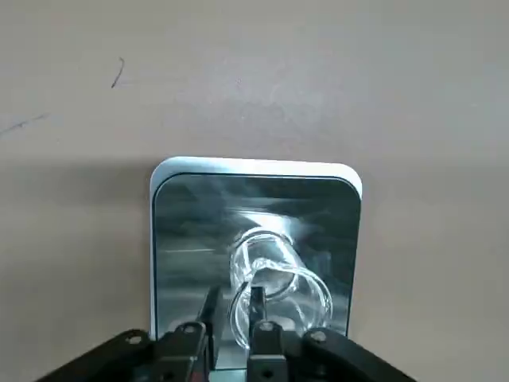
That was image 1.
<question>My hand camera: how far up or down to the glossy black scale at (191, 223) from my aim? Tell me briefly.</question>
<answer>Go 0.029 metres up.</answer>
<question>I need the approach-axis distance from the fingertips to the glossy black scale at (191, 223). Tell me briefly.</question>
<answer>Estimated 0.048 metres.</answer>
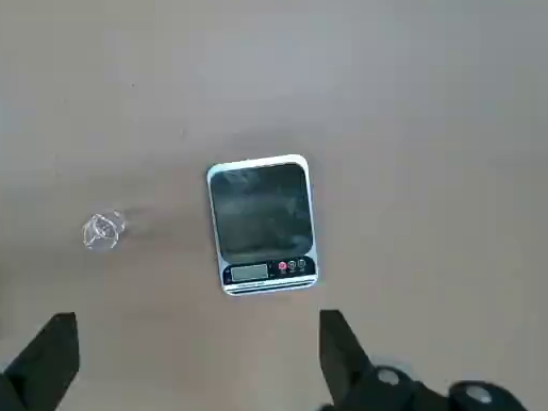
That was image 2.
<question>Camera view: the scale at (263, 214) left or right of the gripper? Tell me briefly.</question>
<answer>Right.</answer>
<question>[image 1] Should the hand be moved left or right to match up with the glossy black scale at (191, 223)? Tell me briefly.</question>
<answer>It's left for the glossy black scale at (191, 223).</answer>
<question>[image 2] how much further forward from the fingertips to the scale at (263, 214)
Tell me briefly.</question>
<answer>The scale at (263, 214) is 0.436 metres ahead.</answer>
